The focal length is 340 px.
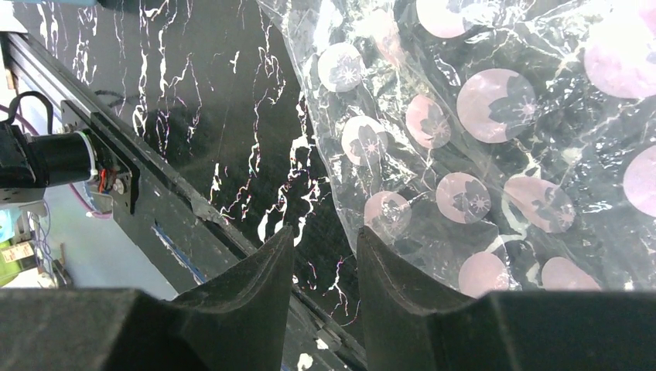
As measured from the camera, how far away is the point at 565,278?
149 mm

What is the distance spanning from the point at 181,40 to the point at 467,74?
234 millimetres

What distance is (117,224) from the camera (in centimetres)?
45.8

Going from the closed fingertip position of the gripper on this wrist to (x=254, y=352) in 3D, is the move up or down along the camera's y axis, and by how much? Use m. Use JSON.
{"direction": "down", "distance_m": 0.018}

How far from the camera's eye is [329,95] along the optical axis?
0.200 metres

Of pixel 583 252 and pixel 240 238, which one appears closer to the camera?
pixel 583 252

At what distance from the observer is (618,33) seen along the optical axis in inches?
4.74

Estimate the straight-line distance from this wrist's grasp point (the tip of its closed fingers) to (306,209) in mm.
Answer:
88

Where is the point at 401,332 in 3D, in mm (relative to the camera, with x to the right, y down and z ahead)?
(14, 27, 64)

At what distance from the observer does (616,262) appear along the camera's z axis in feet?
0.450

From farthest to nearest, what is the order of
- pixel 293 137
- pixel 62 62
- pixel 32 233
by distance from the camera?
1. pixel 32 233
2. pixel 62 62
3. pixel 293 137

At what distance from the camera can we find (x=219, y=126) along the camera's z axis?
10.75 inches

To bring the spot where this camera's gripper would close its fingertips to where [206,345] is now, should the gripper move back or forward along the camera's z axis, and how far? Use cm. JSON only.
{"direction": "back", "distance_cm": 9.7}

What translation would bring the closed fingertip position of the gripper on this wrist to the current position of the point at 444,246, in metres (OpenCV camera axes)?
(0.064, 0.012, 0.031)

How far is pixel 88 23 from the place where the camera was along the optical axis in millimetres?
368

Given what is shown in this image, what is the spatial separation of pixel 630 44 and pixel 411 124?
8.7cm

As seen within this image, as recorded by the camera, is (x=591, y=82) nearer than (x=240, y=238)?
Yes

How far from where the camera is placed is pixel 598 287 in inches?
5.61

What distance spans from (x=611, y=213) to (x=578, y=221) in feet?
0.038

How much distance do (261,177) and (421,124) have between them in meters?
0.133

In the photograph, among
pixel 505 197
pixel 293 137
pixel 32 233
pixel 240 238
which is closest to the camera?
pixel 505 197

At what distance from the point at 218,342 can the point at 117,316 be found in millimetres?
23

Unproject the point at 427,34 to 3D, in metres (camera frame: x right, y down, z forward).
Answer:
(0.047, -0.074, 0.159)

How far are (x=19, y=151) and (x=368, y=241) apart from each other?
42.1cm

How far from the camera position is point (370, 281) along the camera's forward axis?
10.8 centimetres

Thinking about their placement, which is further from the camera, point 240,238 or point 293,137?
point 240,238

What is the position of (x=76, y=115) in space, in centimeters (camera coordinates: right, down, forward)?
(-33.4, -9.7, 44.0)
